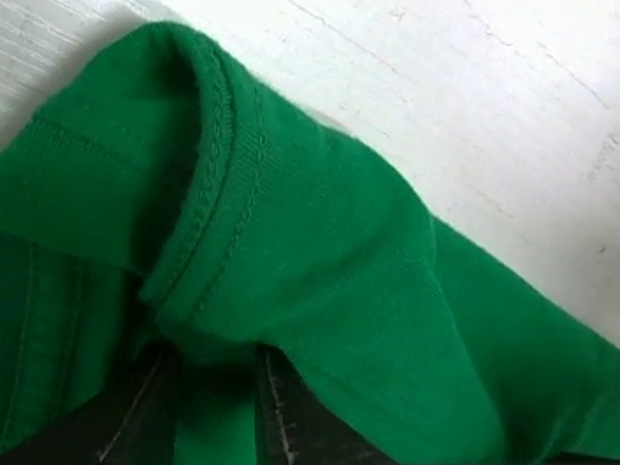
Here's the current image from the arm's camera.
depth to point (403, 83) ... 0.144 metres.
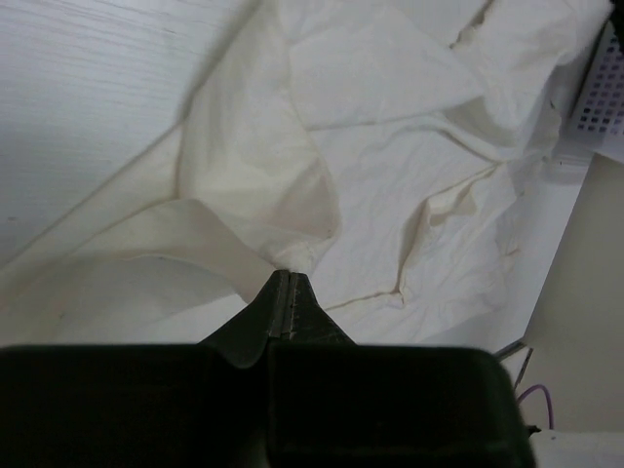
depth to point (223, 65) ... 0.196 metres.
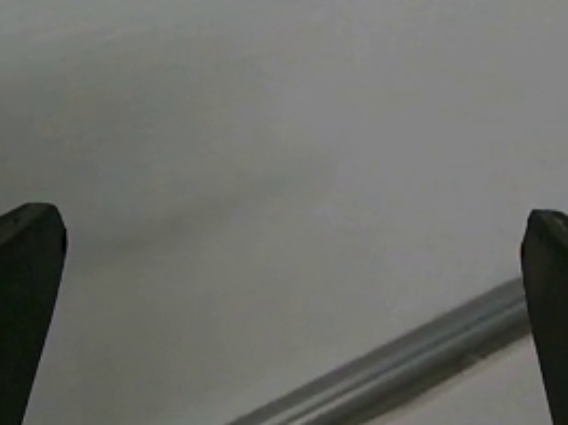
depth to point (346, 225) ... 0.325 metres.
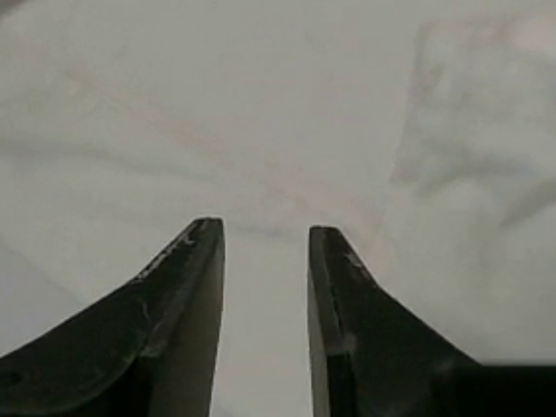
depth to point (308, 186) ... 0.303 metres.
